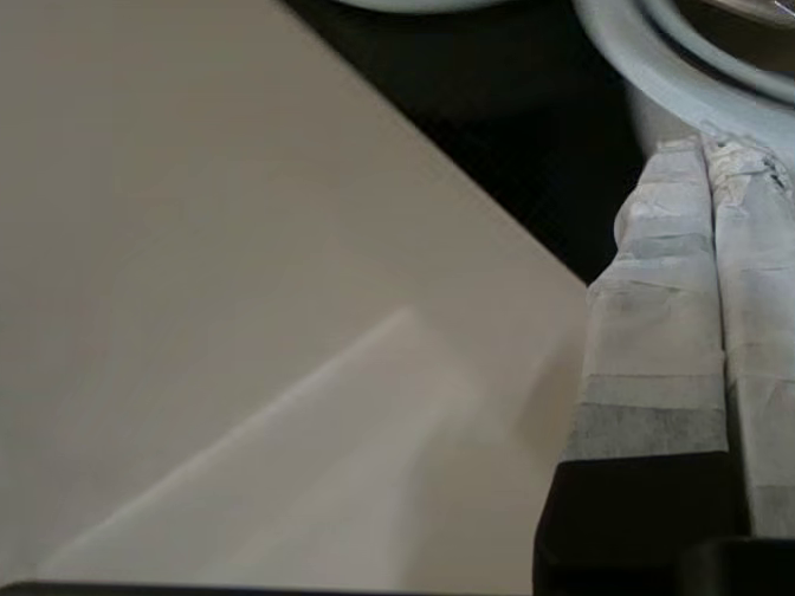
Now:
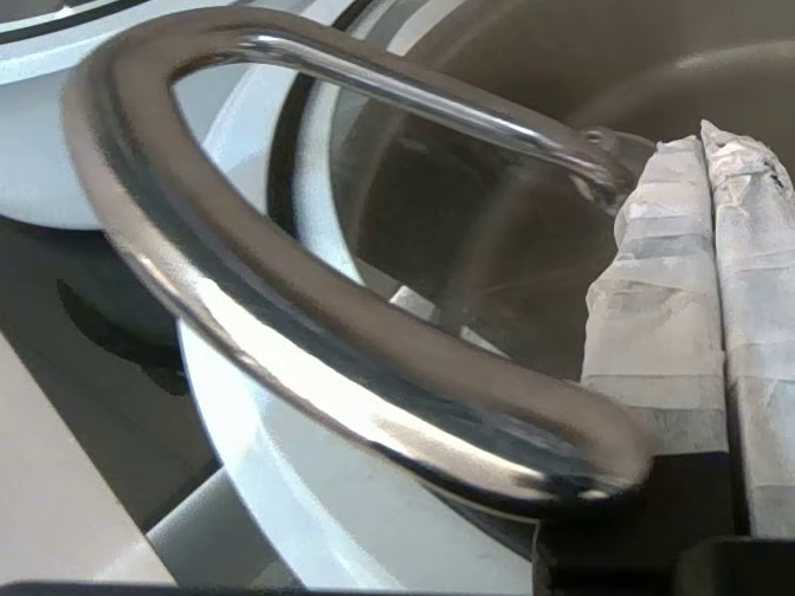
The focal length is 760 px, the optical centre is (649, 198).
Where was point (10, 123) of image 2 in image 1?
out of view
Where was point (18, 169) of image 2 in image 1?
out of view
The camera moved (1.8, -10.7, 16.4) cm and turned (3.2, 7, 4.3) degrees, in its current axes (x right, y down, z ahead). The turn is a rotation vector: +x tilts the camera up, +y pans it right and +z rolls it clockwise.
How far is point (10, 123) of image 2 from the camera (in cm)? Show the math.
Match in image 1: out of view, so can't triangulate
Estimated depth ≈ 32.6 cm
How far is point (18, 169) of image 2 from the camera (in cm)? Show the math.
Match in image 1: out of view, so can't triangulate
Estimated depth ≈ 35.3 cm
